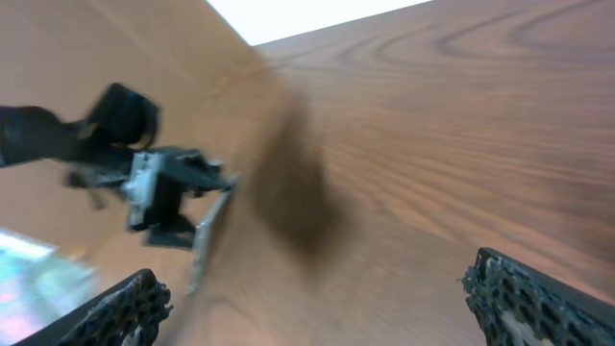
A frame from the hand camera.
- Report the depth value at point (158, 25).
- 82.9cm.
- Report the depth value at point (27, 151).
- 30.7cm.
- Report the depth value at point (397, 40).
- 47.0cm.
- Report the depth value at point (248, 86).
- 77.9cm.
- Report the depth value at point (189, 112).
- 92.0cm.
